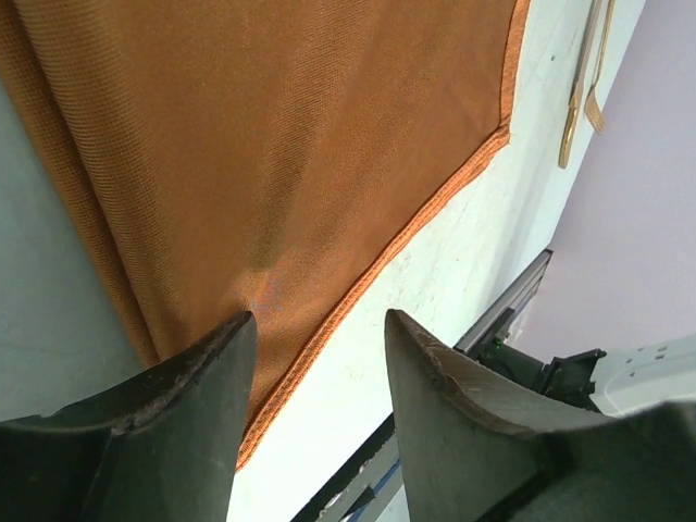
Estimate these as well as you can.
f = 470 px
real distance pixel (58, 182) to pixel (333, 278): 5 in
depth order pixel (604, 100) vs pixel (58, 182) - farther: pixel (604, 100)
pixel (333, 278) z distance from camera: 7 in
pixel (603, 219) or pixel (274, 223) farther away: pixel (603, 219)
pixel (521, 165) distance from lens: 15 in
